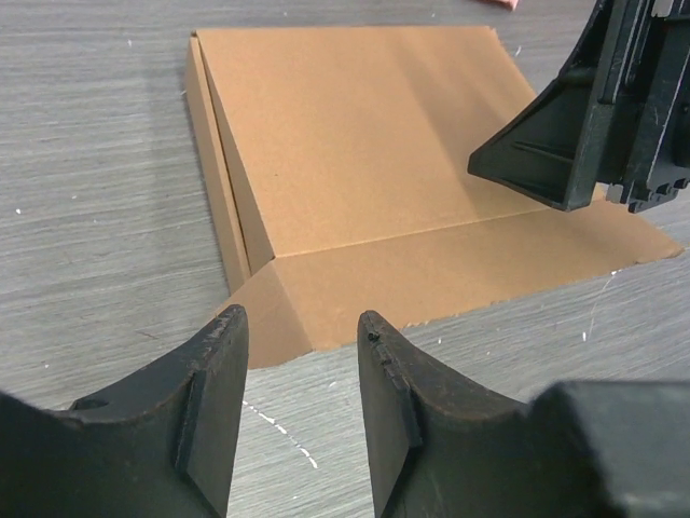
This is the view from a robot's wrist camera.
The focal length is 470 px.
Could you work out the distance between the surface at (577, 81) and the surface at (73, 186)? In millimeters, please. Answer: 317
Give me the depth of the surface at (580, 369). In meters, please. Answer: 0.451
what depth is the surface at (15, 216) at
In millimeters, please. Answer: 300
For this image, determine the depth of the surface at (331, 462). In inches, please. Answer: 13.7
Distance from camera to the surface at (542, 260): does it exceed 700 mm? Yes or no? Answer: no
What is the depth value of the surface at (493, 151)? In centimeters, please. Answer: 27.9
